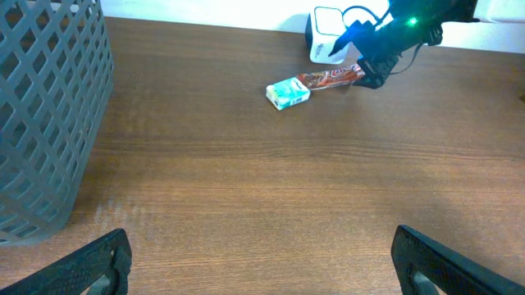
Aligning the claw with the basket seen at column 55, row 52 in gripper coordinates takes 0.219 m to the left and 0.040 m up.
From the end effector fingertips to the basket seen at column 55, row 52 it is 0.314 m.
